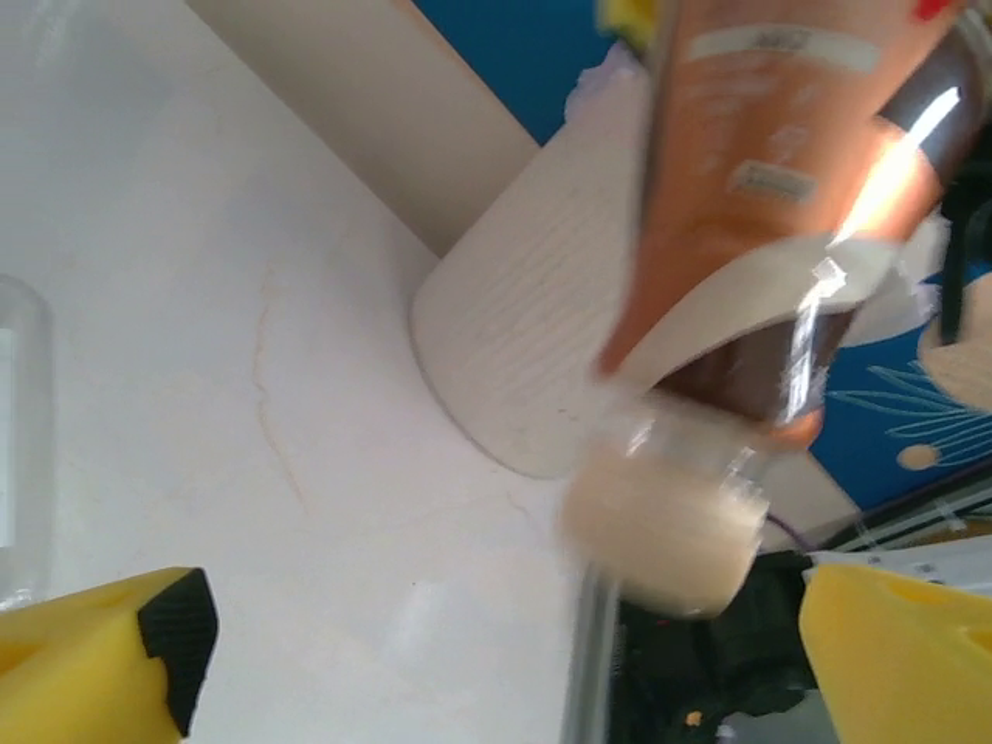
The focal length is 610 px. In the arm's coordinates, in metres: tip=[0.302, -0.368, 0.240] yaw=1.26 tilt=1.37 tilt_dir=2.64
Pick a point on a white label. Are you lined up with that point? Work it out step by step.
White label: pixel (814, 47)
Spot straight below the gripper: below the image
Error right in the image ≈ 0.010 m
Error up in the image ≈ 0.087 m
Image right, in the arm's axes = (cos(yaw), sin(yaw)) = (cos(1.26), sin(1.26)) = (0.306, 0.952)
Image up, in the arm's axes = (-sin(yaw), cos(yaw)) = (-0.952, 0.306)
Move = error right * image right + error up * image up = 0.010 * (0.306, 0.952) + 0.087 * (-0.952, 0.306) = (-0.080, 0.036) m
New position = tip + move = (0.302, -0.368) + (-0.080, 0.036) = (0.222, -0.332) m
Distance to move = sqrt((-0.080)^2 + 0.036^2) = 0.088 m
Lined up (within 0.02 m)? 0.088 >= 0.02, so no
